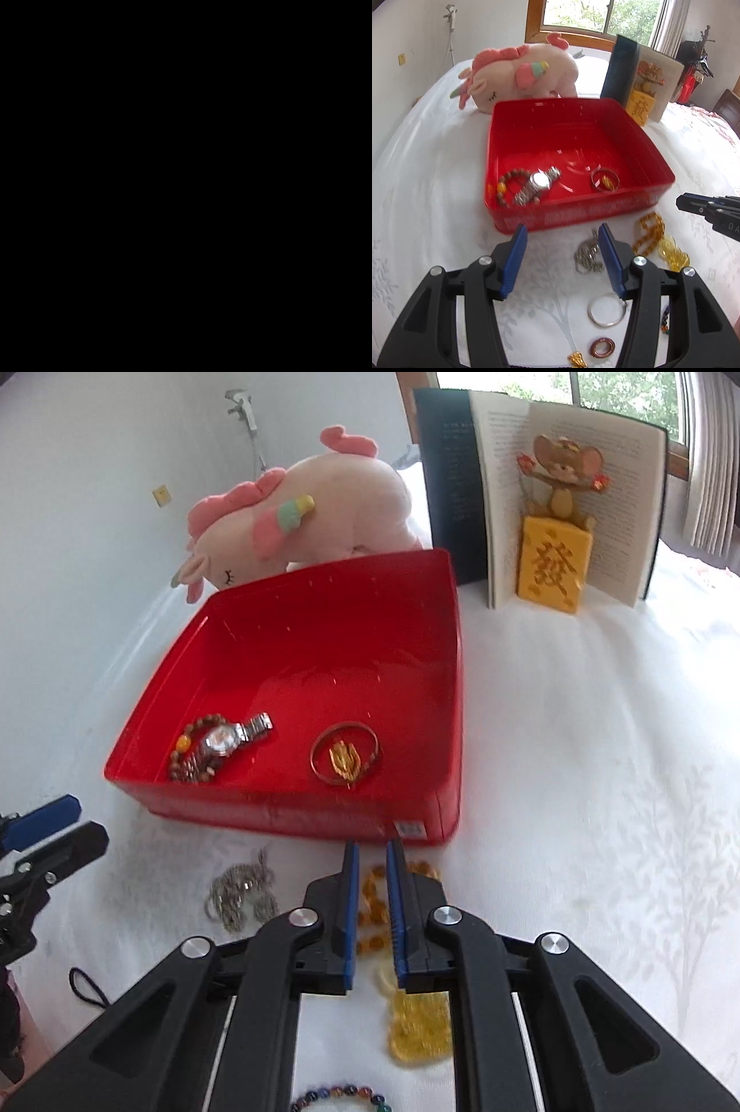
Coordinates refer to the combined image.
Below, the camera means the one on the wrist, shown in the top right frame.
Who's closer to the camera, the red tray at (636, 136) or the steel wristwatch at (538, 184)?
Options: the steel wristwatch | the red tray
the steel wristwatch

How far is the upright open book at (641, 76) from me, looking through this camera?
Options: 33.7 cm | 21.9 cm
33.7 cm

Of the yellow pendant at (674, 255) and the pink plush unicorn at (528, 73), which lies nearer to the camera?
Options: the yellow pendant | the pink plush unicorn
the yellow pendant

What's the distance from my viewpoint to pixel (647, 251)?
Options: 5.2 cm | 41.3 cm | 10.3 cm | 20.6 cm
20.6 cm

